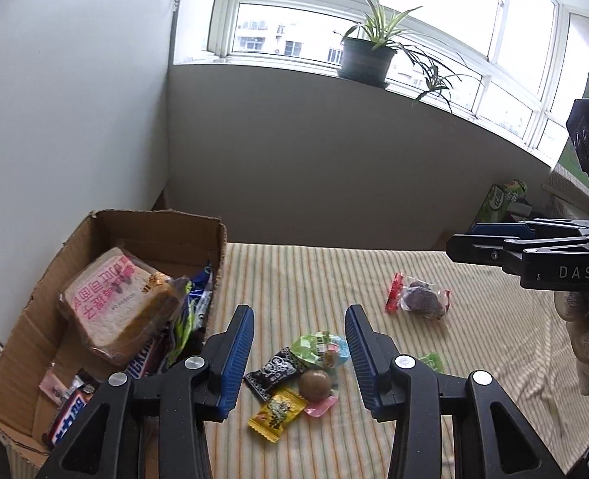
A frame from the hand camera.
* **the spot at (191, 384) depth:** 6.8 centimeters.
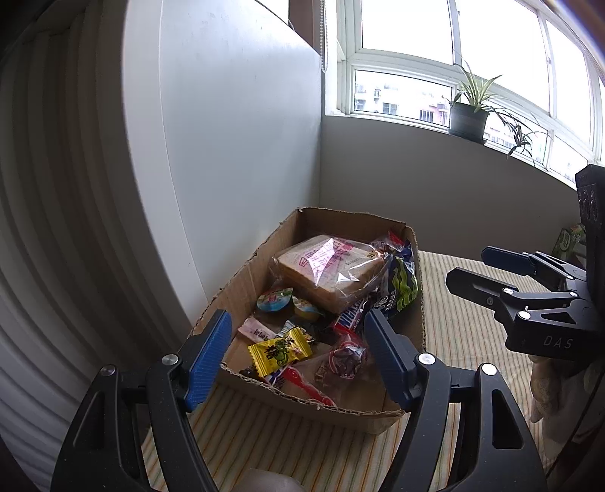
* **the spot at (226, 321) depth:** 10.3 centimeters.
